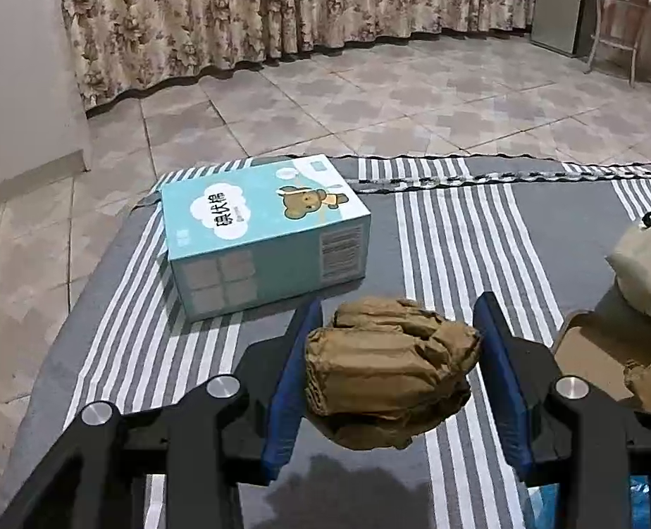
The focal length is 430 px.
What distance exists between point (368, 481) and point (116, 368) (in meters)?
0.136

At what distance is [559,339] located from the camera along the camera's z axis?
0.649ft

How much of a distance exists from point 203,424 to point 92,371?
17.3 cm

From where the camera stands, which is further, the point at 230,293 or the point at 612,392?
the point at 230,293

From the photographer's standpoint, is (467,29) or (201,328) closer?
(201,328)

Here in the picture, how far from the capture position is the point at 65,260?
1027 mm

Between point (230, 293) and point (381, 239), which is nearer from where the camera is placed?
point (230, 293)

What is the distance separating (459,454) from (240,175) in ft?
0.617

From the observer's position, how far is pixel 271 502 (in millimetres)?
158

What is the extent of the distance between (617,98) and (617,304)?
6.671ft

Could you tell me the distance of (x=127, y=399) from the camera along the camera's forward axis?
0.630 feet

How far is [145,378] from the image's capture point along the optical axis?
202mm

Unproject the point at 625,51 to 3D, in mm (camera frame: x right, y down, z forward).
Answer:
(1744, -1214, 1875)

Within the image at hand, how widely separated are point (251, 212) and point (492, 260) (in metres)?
0.146

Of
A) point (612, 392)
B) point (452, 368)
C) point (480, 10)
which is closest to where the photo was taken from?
point (452, 368)

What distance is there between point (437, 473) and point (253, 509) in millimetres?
76

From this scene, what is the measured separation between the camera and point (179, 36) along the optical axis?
5.789 feet

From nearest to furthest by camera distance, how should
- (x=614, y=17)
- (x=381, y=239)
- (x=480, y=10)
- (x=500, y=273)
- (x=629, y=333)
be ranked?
(x=629, y=333), (x=500, y=273), (x=381, y=239), (x=614, y=17), (x=480, y=10)

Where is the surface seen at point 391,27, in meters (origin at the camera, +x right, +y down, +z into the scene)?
(0.346, -1.341, 2.197)

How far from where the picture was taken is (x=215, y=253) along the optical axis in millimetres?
205

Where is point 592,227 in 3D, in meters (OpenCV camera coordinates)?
(0.186, -0.021, 0.264)

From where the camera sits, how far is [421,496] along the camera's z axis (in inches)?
6.12

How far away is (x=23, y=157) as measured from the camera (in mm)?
1233
